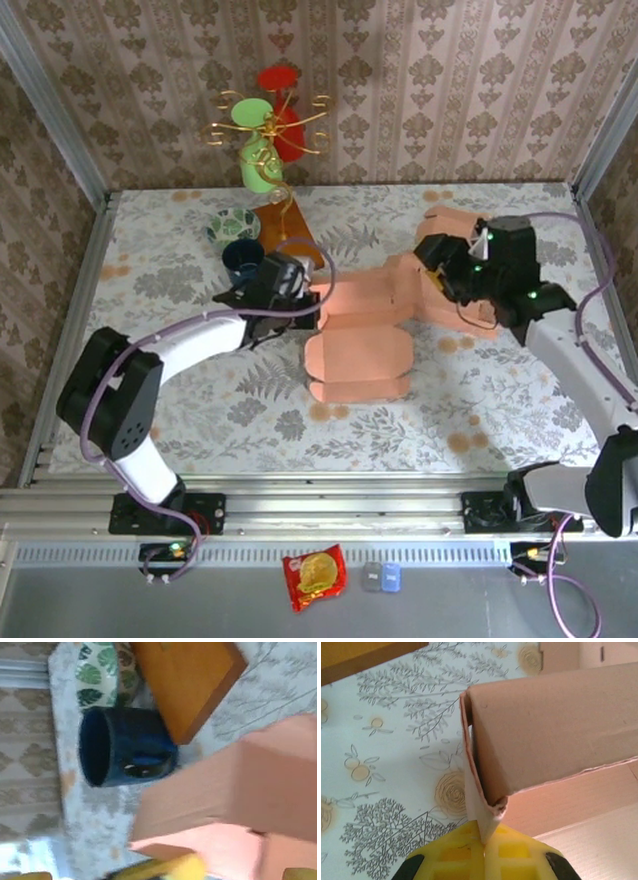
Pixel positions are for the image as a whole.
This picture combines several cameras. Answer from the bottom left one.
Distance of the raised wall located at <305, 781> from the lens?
~18.3 cm.
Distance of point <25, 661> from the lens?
~87.3 cm.
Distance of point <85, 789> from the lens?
~71.7 cm.
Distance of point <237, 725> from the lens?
~40.7 cm.
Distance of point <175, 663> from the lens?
~45.5 cm.
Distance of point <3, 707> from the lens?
~87.1 cm.
